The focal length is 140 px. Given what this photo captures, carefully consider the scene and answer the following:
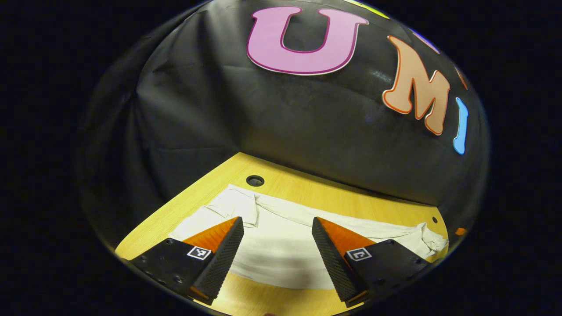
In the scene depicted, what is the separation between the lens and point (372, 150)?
32.5 cm

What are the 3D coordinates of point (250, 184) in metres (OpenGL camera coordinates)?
(-0.085, -0.075, -0.383)

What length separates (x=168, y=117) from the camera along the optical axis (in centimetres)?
33.1

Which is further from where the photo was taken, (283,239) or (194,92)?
(194,92)

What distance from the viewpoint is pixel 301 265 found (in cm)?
19.2

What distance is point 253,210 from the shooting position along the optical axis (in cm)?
28.7

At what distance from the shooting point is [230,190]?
33.6 centimetres

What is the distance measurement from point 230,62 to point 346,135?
15.82 inches

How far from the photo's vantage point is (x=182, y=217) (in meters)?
0.236

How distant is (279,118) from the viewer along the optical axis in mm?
367

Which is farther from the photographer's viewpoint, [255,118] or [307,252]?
[255,118]

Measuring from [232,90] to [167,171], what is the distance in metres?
0.413

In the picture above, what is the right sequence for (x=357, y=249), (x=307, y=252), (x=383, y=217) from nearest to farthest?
(x=357, y=249)
(x=307, y=252)
(x=383, y=217)

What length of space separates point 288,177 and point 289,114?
215 mm

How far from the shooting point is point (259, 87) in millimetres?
325

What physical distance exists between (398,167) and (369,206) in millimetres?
165

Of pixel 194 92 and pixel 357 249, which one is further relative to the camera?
pixel 194 92

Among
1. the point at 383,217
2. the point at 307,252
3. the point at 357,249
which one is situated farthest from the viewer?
the point at 383,217

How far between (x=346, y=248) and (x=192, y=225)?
0.290 metres

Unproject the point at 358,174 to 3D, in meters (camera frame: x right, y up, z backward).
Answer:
(0.240, -0.047, -0.385)

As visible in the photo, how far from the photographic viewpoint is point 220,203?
29.3 centimetres

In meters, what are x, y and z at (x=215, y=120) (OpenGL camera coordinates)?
(-0.222, 0.155, -0.424)

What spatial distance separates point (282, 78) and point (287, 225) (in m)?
0.391
